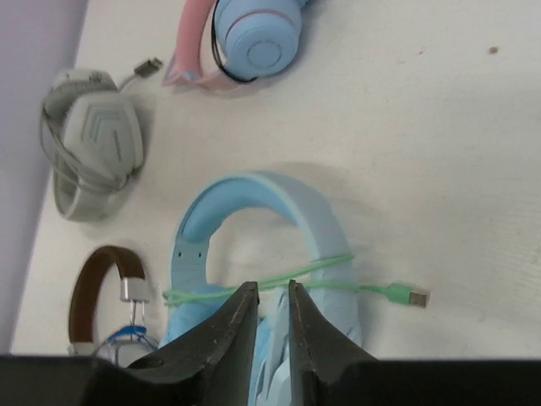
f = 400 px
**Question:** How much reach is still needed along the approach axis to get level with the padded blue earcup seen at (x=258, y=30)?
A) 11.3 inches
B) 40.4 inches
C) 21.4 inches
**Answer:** A)

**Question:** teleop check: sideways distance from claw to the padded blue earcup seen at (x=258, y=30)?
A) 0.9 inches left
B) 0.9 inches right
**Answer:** A)

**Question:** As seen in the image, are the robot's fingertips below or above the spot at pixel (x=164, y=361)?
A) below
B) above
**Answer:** B)

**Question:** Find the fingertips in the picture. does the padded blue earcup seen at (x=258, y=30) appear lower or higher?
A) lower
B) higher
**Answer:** B)

